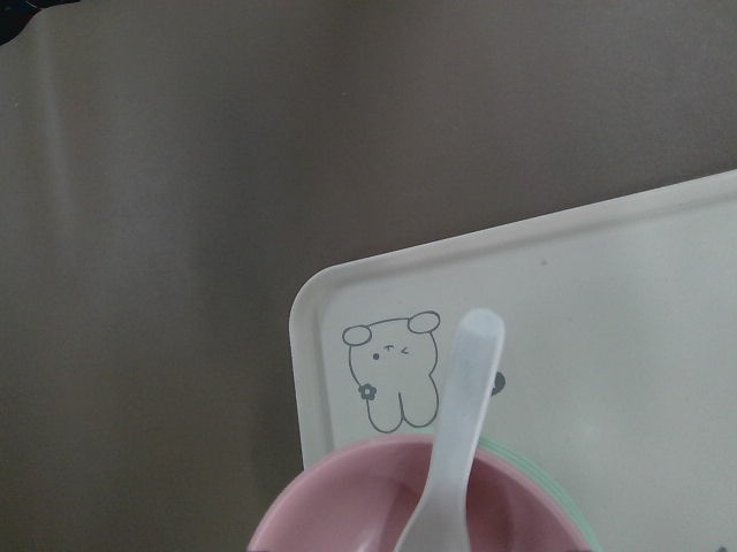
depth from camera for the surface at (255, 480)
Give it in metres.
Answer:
Roughly 0.318 m.
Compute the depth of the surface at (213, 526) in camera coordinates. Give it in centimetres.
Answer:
The camera is 32.2 cm from the surface at (213, 526).
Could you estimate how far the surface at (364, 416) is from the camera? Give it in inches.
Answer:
Estimated at 11.9 in.
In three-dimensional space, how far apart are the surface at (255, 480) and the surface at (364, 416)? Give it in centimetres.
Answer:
That's roughly 8.0 cm.
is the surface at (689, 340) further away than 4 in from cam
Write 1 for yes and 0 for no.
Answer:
1
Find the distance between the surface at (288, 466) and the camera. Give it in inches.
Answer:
The surface at (288, 466) sits about 12.3 in away.
